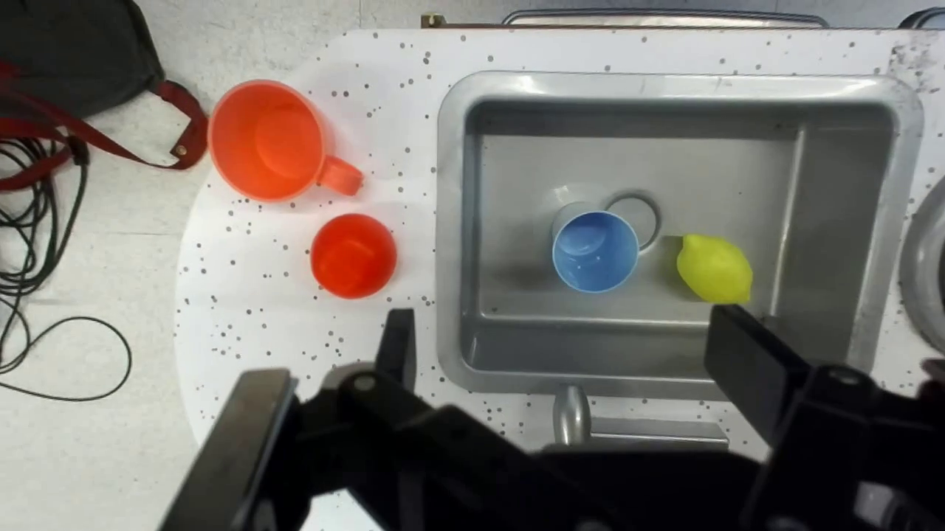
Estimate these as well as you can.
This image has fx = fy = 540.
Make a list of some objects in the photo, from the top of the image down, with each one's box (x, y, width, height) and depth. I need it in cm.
1. black bag: [0, 0, 207, 191]; 68.5 cm
2. metal sink: [436, 72, 486, 327]; 33.5 cm
3. red cup: [208, 80, 155, 121]; 30.3 cm
4. black cable: [0, 138, 132, 264]; 92.5 cm
5. blue cup: [551, 202, 88, 92]; 31.7 cm
6. red cup: [310, 214, 87, 85]; 28.5 cm
7. yellow lemon: [676, 234, 77, 70]; 33.4 cm

